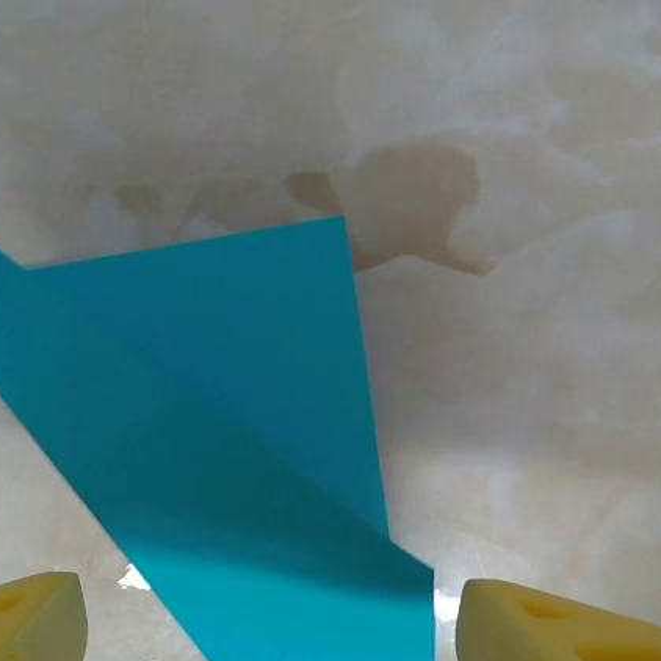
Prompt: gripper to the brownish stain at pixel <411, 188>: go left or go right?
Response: Right

